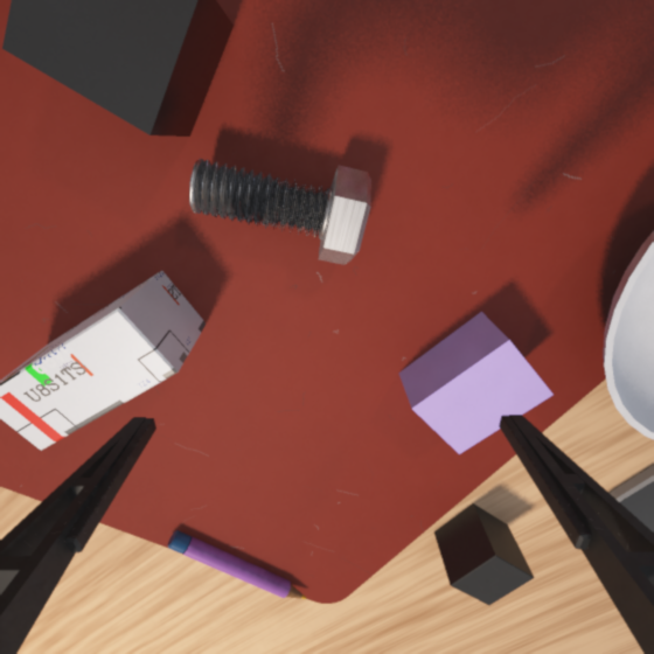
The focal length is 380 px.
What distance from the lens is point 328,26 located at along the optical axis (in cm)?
13.3

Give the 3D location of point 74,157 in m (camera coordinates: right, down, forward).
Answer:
(-0.099, -0.066, 0.148)

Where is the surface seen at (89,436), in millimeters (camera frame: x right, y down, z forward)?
(-131, 60, 209)

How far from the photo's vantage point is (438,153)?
15.2cm

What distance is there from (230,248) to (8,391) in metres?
0.101

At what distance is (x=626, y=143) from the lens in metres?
0.153

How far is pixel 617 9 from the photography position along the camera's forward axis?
13.3 centimetres

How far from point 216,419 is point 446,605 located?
243mm

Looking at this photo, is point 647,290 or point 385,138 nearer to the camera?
point 385,138

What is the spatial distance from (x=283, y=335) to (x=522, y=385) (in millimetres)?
111

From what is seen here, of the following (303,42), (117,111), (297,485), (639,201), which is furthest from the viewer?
(297,485)

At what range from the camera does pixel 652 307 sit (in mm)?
181

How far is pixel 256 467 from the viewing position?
22.4 centimetres

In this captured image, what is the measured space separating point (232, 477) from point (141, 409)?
67 mm

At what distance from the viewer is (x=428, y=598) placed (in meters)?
0.291

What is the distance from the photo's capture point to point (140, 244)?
0.539ft

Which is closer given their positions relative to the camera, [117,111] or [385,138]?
[117,111]
